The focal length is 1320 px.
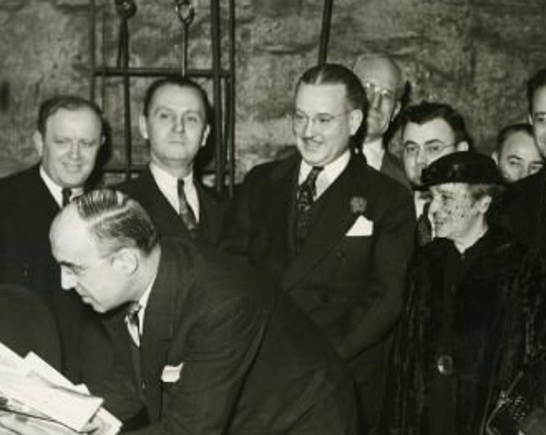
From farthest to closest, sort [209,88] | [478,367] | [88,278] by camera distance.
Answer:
[209,88]
[478,367]
[88,278]

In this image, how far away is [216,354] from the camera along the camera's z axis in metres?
3.32

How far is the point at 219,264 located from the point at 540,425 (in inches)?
37.3

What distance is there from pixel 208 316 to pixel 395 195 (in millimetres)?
1251

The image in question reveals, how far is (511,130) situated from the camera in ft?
17.4

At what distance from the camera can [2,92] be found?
5660 mm

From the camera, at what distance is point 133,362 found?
3774 mm

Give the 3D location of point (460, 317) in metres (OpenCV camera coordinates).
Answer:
(0.58, 0.31, 4.06)

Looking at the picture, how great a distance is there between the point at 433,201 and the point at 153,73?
1856 mm

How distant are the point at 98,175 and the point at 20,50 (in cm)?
63

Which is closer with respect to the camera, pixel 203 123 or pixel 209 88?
pixel 203 123

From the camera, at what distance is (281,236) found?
4.45 metres

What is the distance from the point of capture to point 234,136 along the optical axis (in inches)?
226

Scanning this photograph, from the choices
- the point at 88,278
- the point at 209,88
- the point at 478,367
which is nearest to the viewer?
the point at 88,278

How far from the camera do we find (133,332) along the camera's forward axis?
361 cm

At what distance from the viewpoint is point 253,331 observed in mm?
3400

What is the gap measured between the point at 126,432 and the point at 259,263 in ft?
3.84

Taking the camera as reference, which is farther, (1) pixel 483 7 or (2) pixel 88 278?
(1) pixel 483 7

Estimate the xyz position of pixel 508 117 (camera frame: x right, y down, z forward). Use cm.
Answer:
(104, -44, 583)

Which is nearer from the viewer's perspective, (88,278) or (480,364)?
(88,278)

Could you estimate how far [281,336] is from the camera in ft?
11.6

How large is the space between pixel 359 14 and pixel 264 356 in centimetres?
265

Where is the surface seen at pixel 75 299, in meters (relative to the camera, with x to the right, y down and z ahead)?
(-0.68, 0.28, 4.59)
